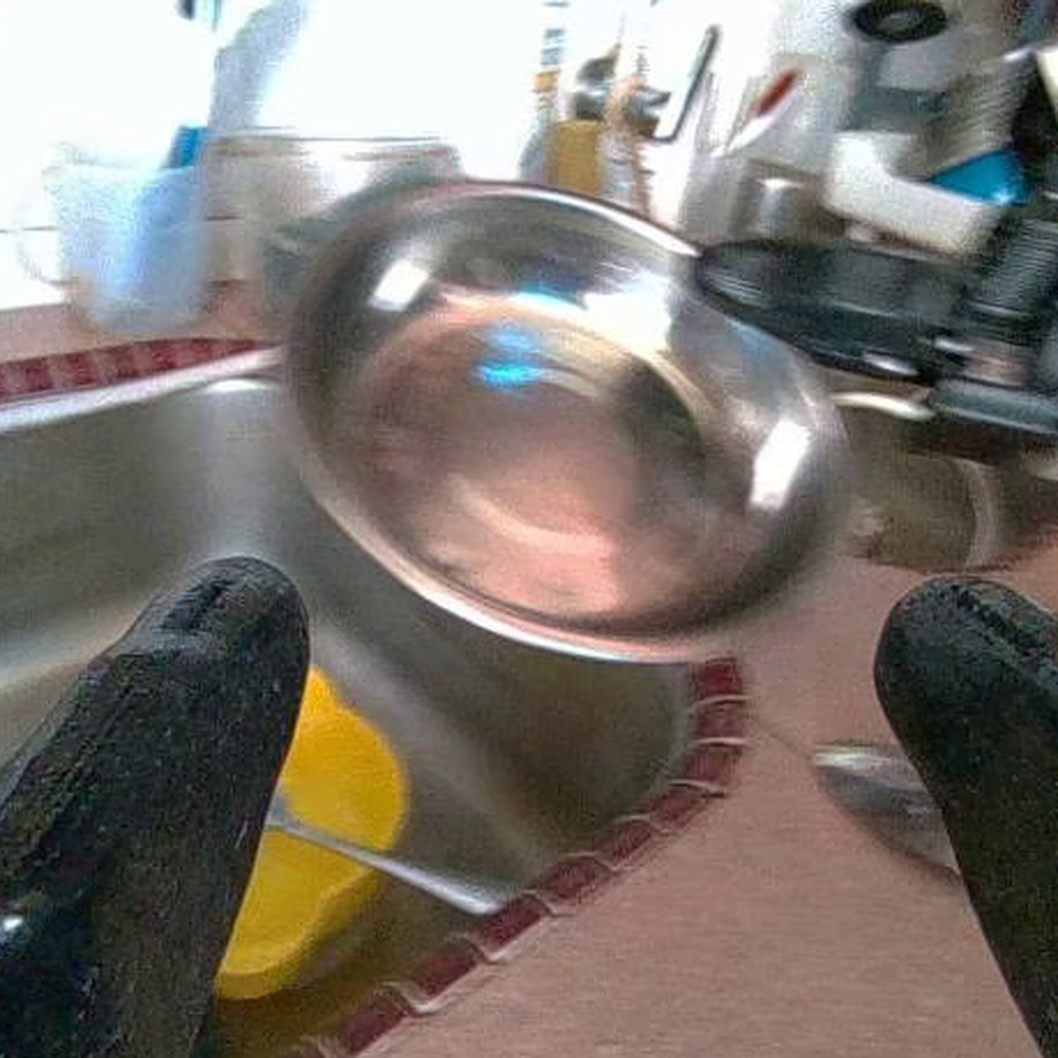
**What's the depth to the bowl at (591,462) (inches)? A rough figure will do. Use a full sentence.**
Looking through the camera, the bowl at (591,462) is about 10 inches away.

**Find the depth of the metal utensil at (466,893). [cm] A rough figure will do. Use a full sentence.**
The metal utensil at (466,893) appears at a camera distance of 33 centimeters.

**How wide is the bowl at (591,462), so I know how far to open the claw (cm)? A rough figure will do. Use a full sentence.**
The bowl at (591,462) has a width of 14 centimeters.

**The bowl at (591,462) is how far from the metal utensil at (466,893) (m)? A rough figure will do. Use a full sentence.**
In the real scene, the metal utensil at (466,893) and the bowl at (591,462) are separated by 0.17 meters, point to point.

